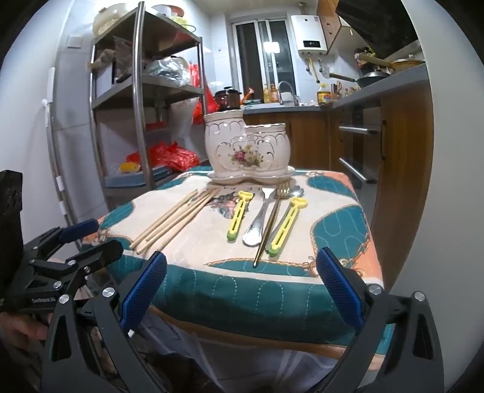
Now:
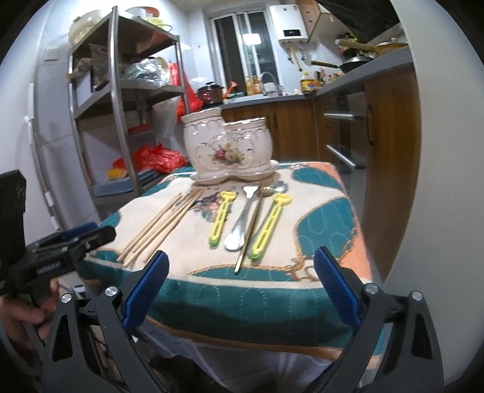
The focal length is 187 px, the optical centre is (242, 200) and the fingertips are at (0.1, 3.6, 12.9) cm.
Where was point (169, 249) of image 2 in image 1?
[184, 241]
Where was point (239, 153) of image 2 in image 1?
[258, 156]
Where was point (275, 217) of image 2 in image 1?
[293, 218]
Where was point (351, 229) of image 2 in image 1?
[365, 234]
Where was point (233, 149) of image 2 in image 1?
[253, 151]
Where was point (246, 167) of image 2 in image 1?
[264, 170]
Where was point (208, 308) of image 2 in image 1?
[223, 299]
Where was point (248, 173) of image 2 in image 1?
[265, 176]
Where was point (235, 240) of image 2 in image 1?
[254, 236]
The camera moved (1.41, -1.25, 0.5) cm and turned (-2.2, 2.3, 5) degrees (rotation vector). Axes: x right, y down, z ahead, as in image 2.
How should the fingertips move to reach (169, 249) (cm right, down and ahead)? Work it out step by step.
Same point in image 1: (184, 241)
Lens distortion: too large to triangulate
Depth by eye: about 20.0 cm
Right of the camera: about -8.4 cm
Down from the camera: about 5.8 cm
Offset = (right, down, depth) - fingertips = (-8.4, 5.8, 20.0) - (0.1, 3.6, 12.9) = (-8.5, 2.2, 7.1) cm
Between the fingers? no
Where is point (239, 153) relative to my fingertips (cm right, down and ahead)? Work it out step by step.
Same point in image 1: (258, 156)
Lens distortion: small
Without the rotation = (258, 156) rotated by (2.2, -2.3, -5) degrees = (246, 148)
Parallax in x = 246 - 239 = 7 px, too small to triangulate
Depth by eye: about 33.0 cm
Right of the camera = (x - centre x) * depth / focal length = (239 - 242) * 33.0 / 187 = -0.5 cm
Down from the camera = (y - centre y) * depth / focal length = (153 - 200) * 33.0 / 187 = -8.3 cm
Offset = (right, down, depth) - fingertips = (-0.5, -8.3, 33.0) - (0.1, 3.6, 12.9) = (-0.6, -11.9, 20.1) cm
Between the fingers? no
